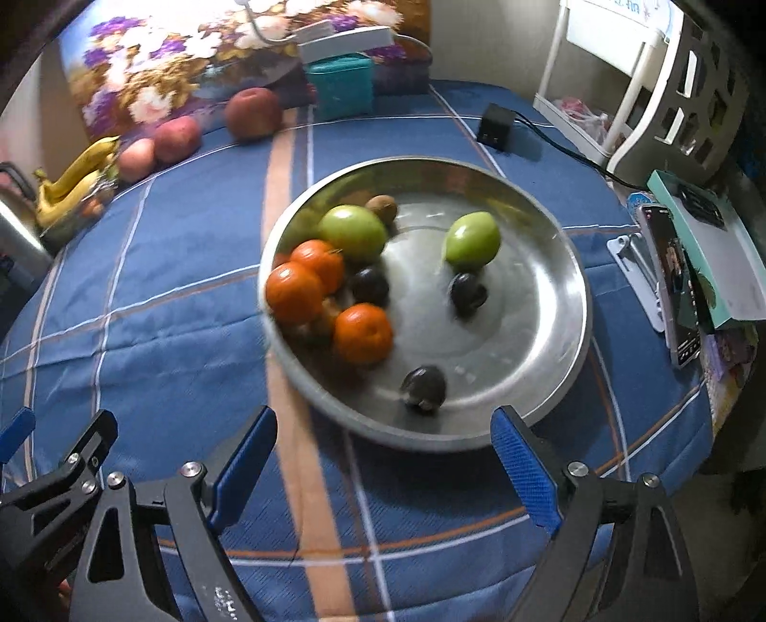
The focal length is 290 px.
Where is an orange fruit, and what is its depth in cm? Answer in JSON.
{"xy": [363, 339], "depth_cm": 16.7}
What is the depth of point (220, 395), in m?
0.18
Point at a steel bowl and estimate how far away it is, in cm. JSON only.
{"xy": [520, 353], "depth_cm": 19.1}
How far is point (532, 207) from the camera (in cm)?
21.1
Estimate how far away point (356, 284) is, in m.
0.19
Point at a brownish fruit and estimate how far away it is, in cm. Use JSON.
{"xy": [253, 111], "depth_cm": 25.8}
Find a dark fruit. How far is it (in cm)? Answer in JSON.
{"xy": [424, 387], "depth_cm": 16.7}
